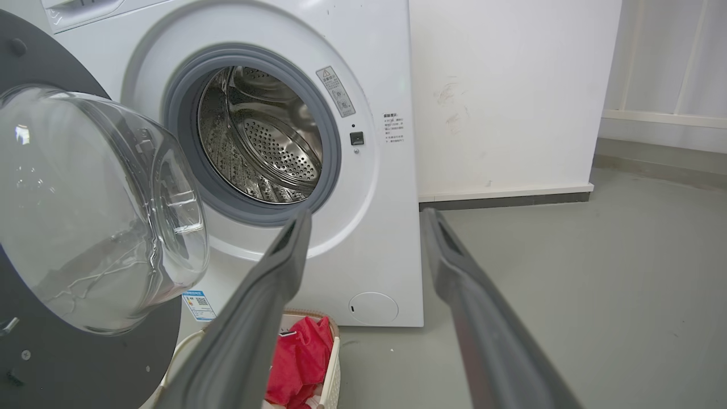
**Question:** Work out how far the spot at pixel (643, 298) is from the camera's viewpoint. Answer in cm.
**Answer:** 65.1

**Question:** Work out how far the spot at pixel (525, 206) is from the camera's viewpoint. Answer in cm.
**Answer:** 110.1

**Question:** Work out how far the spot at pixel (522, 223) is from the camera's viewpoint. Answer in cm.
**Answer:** 99.9

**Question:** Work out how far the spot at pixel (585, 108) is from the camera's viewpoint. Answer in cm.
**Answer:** 91.5

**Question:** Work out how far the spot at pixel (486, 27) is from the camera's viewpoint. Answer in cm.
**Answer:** 85.2

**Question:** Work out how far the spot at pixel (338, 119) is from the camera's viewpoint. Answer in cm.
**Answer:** 46.7

